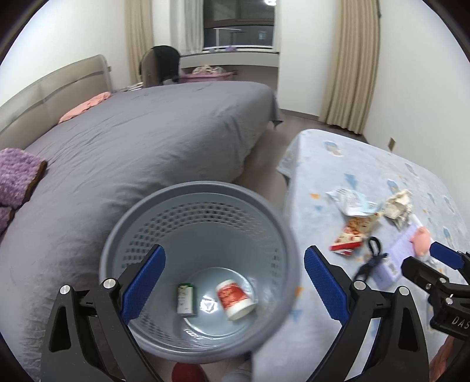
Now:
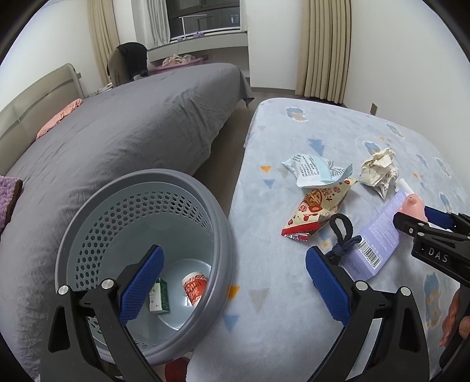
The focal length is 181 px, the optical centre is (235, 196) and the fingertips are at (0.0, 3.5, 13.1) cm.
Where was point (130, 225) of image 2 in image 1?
[178, 229]
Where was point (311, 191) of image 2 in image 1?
[351, 219]
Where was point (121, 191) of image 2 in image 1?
[180, 196]
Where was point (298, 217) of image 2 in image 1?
[344, 237]
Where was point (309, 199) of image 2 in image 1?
[350, 224]
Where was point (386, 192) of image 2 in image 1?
[402, 224]
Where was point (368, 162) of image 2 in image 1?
[391, 199]
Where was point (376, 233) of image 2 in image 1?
[395, 253]
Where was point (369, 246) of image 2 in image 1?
[390, 262]
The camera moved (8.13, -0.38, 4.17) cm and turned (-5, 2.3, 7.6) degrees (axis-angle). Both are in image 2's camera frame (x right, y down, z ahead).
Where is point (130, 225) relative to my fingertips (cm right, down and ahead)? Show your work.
Match in image 1: (178, 229)
Lens distortion: too large to triangulate
Depth by eye ≈ 29.8 cm
Right of the camera ≈ -19.8 cm
Down from the camera ≈ 5.4 cm
Offset = (right, down, depth) - fingertips = (-19.8, 5.4, 29.8) - (0.0, 3.5, 13.1) = (-19.8, 1.9, 16.7) cm
Between the fingers? no
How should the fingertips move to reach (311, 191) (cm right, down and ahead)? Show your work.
Match in image 1: (351, 219)
Lens distortion: too large to triangulate
Depth by eye ≈ 20.3 cm
Right of the camera ≈ 9.1 cm
Down from the camera ≈ -0.6 cm
Offset = (right, down, depth) - fingertips = (9.1, -0.6, 20.3) - (0.0, 3.5, 13.1) = (9.1, -4.1, 7.2) cm
Between the fingers? no
